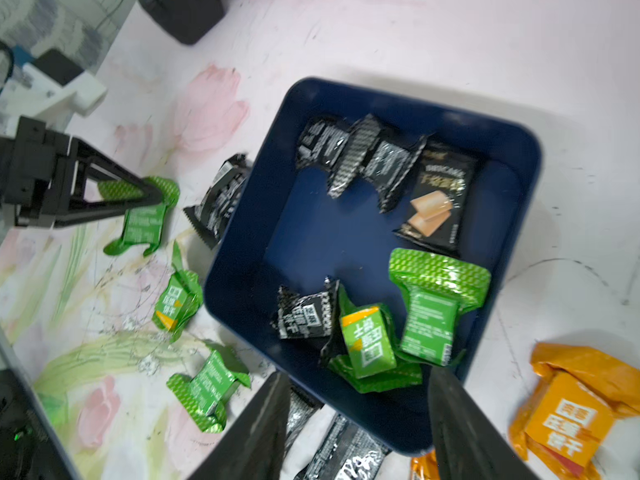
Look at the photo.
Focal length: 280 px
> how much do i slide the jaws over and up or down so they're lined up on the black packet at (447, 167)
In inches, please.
Right 2.6 inches and up 1.3 inches.
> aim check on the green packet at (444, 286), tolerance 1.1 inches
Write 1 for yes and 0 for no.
0
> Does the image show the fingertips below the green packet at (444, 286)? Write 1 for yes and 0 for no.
1.
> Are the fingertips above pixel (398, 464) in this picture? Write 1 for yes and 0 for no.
1.
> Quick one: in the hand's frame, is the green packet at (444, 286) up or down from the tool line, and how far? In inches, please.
Down 1.2 inches.
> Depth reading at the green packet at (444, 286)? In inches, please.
About 7.5 inches.
